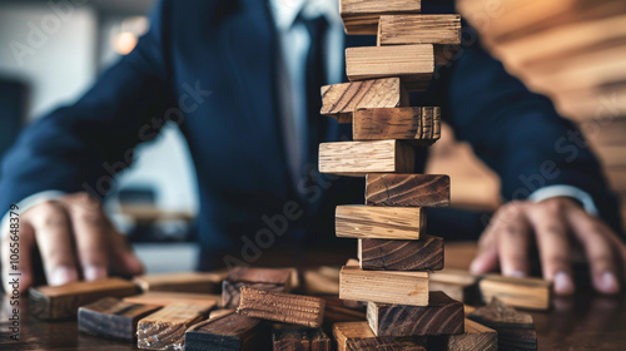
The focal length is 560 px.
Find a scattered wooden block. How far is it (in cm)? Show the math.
Pixel: (74, 296)
Opposite edges: (30, 306), (134, 285)
Size in pixels = √((134 - 30)² + (306 - 285)²) = 106 px
Physical size ≈ 9.2 cm
Depth = focal length × physical size / size in pixels = 560 × 9.2 / 106 = 48.6 cm
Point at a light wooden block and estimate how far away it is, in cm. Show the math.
Pixel: (366, 158)
Opposite edges: (319, 158), (415, 157)
Size in pixels = √((415 - 319)² + (158 - 157)²) = 96 px
Physical size ≈ 7.0 cm
Depth = focal length × physical size / size in pixels = 560 × 7.0 / 96 = 40.8 cm
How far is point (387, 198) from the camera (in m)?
0.406
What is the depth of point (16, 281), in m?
0.575
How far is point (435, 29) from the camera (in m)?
0.416
